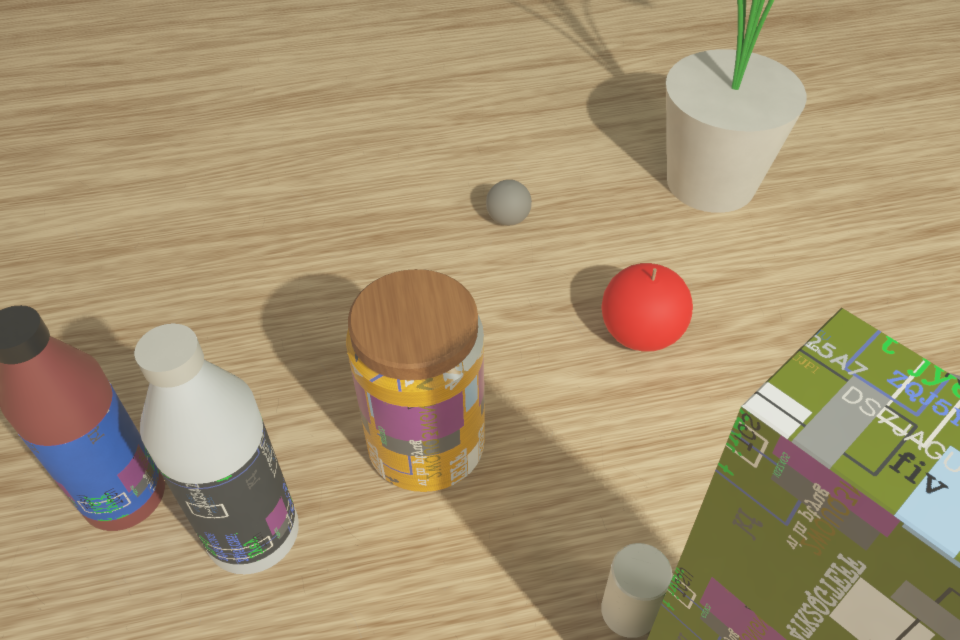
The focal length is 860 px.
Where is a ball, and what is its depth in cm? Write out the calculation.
Pixel: (508, 202)
Edge pixels: (492, 218), (524, 186)
Size in pixels = sqrt((524 - 492)^2 + (218 - 186)^2) = 45 px
Actual size ≈ 3.8 cm
Depth = focal length * actual size / size in pixels = 860 * 3.8 / 45 = 72.6 cm
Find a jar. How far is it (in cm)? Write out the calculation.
Pixel: (419, 377)
Edge pixels: (354, 381), (483, 379)
Size in pixels = sqrt((483 - 354)^2 + (381 - 379)^2) = 129 px
Actual size ≈ 7.8 cm
Depth = focal length * actual size / size in pixels = 860 * 7.8 / 129 = 52.0 cm
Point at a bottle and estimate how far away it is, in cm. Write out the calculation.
Pixel: (214, 453)
Edge pixels: (161, 473), (263, 422)
Size in pixels = sqrt((263 - 161)^2 + (473 - 422)^2) = 114 px
Actual size ≈ 5.9 cm
Depth = focal length * actual size / size in pixels = 860 * 5.9 / 114 = 44.5 cm
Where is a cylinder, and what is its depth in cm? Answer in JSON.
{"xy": [635, 589], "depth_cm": 48.1}
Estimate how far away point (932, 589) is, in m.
0.24
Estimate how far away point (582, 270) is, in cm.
72.0
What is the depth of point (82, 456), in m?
0.50
